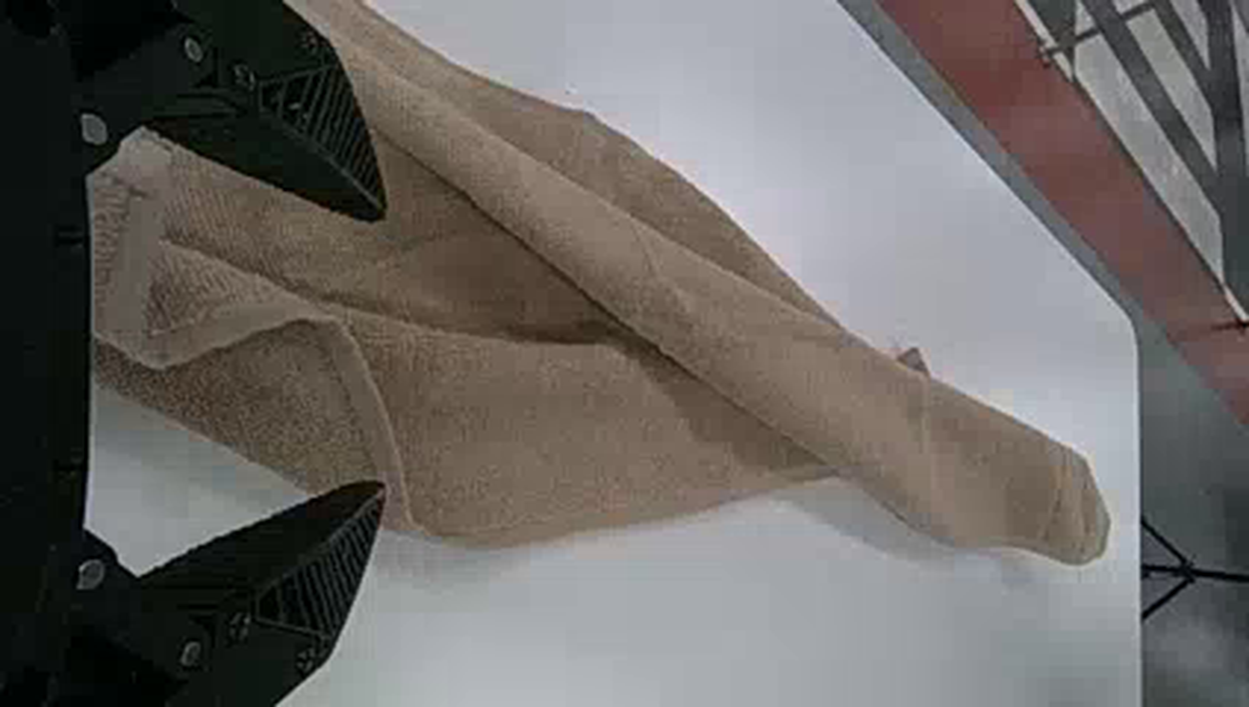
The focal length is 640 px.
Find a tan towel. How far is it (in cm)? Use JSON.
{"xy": [540, 352], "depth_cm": 27.2}
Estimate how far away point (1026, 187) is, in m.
2.62
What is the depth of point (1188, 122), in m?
4.29
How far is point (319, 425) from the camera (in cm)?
23.1
